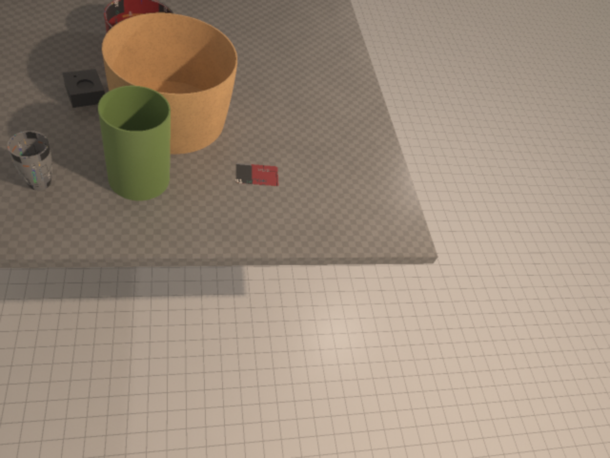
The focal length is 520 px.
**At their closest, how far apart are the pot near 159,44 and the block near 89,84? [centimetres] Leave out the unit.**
2.0

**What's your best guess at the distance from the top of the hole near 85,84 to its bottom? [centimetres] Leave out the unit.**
0.6

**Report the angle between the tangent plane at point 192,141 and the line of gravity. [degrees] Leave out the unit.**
6

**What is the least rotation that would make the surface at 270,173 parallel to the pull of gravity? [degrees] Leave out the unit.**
90

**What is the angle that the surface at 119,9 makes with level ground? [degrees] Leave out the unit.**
89

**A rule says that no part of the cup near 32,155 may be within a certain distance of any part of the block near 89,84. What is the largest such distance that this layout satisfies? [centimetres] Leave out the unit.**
17.7

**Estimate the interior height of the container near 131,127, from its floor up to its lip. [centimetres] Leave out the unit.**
16.4

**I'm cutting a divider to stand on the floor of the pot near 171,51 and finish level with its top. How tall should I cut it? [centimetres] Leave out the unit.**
15.7

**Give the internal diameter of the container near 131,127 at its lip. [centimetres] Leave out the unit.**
10.8

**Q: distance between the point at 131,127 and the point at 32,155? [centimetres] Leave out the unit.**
17.4

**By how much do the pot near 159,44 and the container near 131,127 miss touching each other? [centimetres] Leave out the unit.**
0.7

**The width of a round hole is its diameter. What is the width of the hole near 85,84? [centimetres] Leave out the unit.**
3.3

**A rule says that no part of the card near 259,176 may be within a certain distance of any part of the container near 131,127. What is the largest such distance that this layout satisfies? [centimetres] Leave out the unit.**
12.8

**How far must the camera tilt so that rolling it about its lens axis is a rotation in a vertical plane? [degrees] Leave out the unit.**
51

